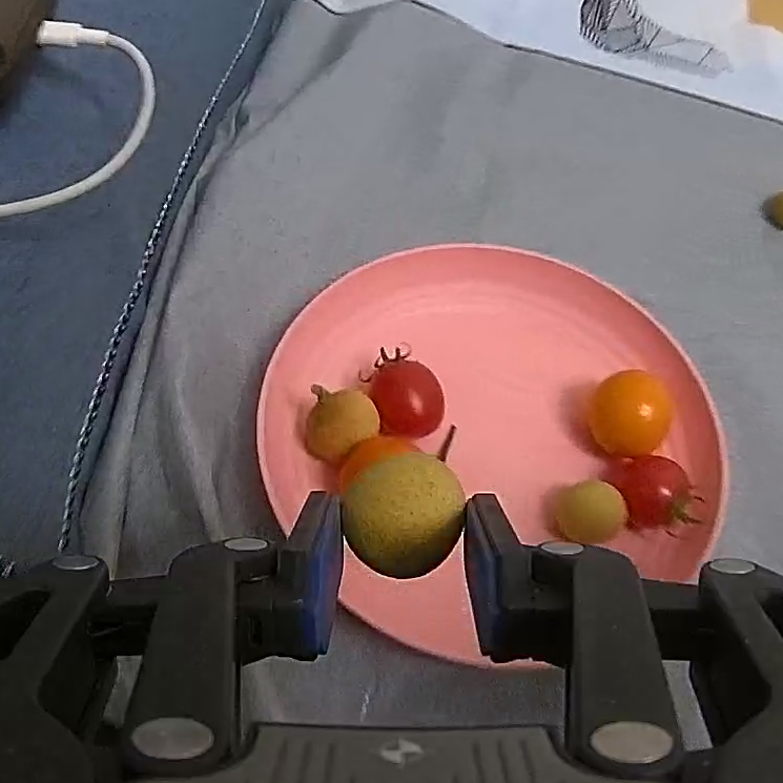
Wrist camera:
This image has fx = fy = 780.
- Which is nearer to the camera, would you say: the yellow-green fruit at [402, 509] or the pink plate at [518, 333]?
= yellow-green fruit
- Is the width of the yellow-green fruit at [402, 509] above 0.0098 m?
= yes
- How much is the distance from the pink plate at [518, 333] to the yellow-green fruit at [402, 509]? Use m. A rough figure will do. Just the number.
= 0.23
